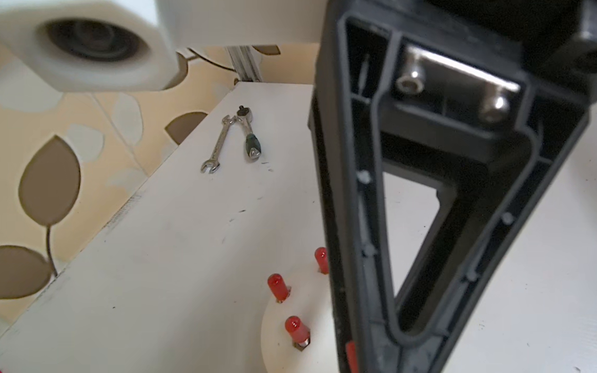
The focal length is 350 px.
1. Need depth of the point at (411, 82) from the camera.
8.6 centimeters.
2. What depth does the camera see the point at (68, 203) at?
About 59.8 centimeters.
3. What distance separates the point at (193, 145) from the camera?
That's 70.7 centimeters.
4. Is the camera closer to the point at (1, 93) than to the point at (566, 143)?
no
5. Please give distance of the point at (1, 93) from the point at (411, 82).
About 59.1 centimeters, straight-line.
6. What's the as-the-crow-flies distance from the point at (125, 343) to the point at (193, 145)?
The distance is about 35.1 centimeters.
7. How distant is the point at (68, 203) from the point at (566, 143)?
About 64.9 centimeters.
